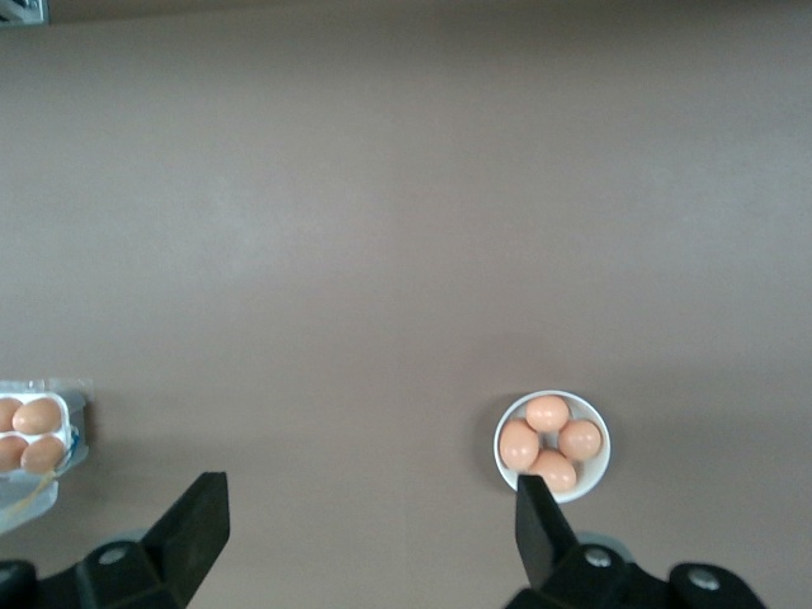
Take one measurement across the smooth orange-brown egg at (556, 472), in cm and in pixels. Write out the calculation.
Real size ≈ 4.4 cm
Edges: (538, 457), (573, 486)
Size in the image = sqrt((573 - 538)^2 + (486 - 457)^2) = 45 px
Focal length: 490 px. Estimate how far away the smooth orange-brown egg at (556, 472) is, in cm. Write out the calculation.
Depth = focal length * real size / size in the image = 490 * 4.4 / 45 = 47.9 cm
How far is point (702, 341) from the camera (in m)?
0.534
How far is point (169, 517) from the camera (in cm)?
12.2
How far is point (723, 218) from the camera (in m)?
0.524
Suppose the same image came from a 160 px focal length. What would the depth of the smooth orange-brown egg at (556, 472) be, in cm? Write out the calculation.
Depth = focal length * real size / size in the image = 160 * 4.4 / 45 = 15.6 cm
